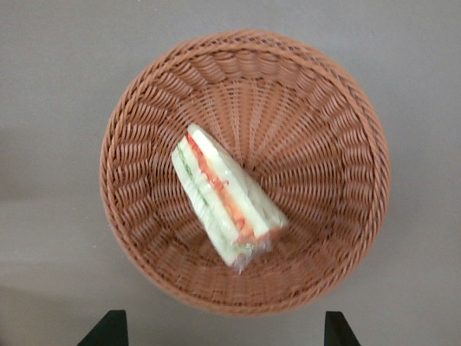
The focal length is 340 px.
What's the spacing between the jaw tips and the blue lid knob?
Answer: not in the image
